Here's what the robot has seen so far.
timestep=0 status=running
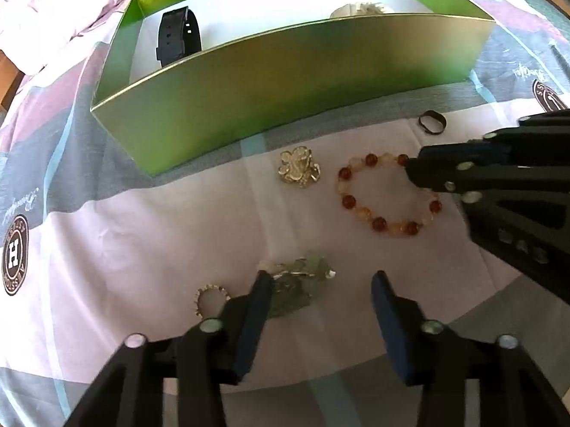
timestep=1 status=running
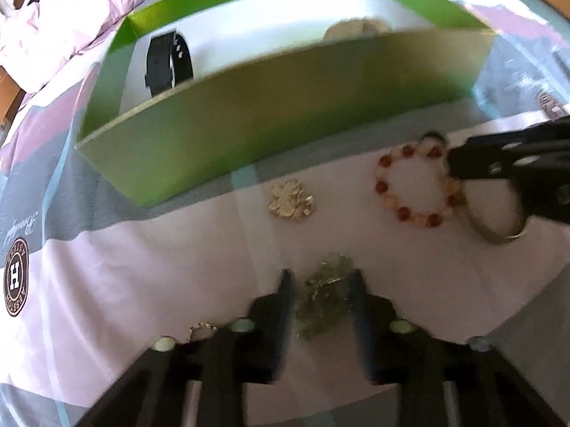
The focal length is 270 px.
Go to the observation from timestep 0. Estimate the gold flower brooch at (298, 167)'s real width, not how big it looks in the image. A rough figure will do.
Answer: 0.02 m
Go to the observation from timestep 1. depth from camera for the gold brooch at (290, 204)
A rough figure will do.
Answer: 0.15 m
